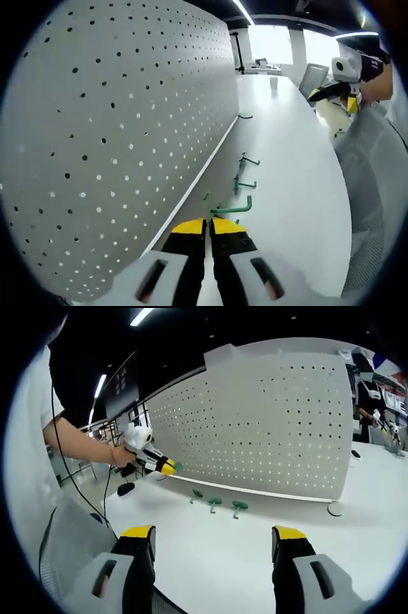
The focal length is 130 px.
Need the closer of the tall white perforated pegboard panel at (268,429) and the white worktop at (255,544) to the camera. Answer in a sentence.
It's the white worktop.
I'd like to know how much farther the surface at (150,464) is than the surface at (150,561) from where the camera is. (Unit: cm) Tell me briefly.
Estimated 28.7 cm.
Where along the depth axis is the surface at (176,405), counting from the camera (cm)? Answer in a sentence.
Its depth is about 42.6 cm.
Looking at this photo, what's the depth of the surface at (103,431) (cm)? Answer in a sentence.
The camera is 398.9 cm from the surface at (103,431).
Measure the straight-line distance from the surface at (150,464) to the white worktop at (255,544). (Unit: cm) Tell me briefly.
33.2 cm
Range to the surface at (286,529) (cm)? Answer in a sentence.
The surface at (286,529) sits about 9.1 cm away.
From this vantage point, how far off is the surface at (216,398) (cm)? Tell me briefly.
33.9 cm or so.
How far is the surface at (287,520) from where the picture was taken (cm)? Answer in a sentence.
Its depth is about 25.8 cm.
